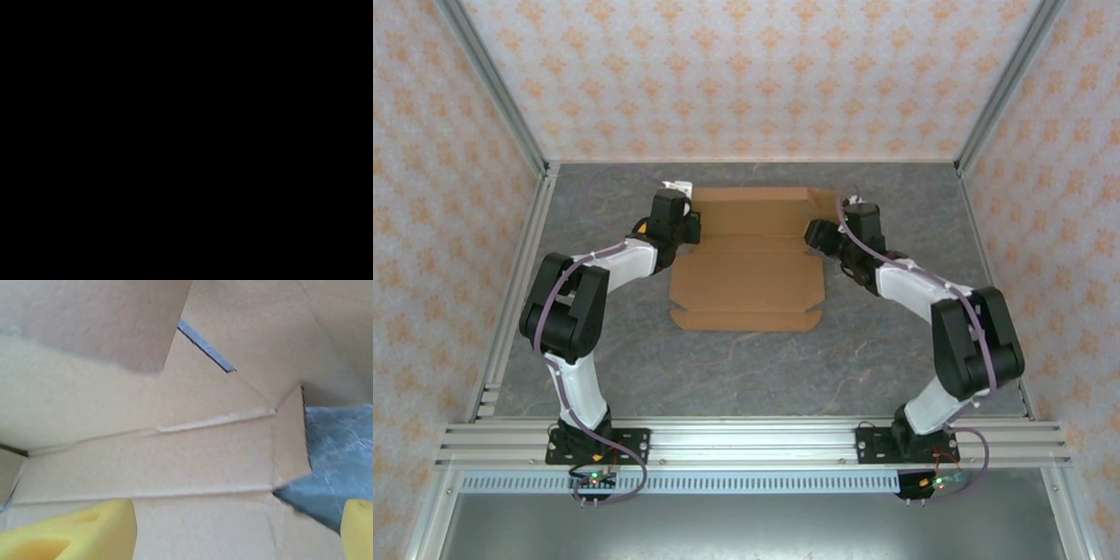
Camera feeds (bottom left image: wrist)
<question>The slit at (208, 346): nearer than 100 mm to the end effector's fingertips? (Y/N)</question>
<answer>Y</answer>
